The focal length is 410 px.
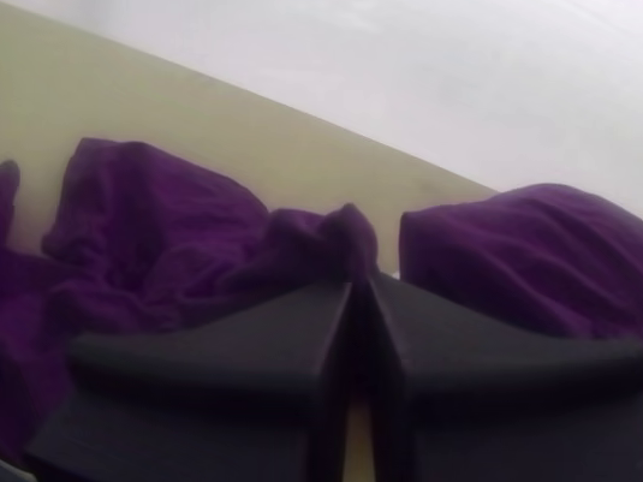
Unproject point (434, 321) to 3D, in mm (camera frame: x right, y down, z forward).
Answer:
(17, 13, 61)

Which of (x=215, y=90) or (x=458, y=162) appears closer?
(x=215, y=90)

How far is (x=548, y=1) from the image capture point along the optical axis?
0.36 metres

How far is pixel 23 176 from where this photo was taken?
0.35 m

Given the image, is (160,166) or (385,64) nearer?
(160,166)

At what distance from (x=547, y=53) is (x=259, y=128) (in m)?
0.36

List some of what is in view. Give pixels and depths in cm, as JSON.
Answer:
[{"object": "t-shirt", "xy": [160, 210], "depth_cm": 30.6}]

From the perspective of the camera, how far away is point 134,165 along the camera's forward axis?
1.113ft

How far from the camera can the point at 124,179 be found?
1.086 ft

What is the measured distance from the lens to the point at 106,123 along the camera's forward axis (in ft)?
1.35

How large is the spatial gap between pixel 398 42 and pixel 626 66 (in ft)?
0.99

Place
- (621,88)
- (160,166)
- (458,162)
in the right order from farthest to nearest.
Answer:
(458,162) → (621,88) → (160,166)

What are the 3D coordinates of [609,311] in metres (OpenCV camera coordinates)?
(0.152, 0.045, 0.181)

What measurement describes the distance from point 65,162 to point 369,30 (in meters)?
0.40

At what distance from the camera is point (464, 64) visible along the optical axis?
465mm

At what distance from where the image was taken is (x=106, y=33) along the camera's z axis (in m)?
0.65

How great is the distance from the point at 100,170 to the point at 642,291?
42.5 cm

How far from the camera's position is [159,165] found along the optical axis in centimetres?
33.8
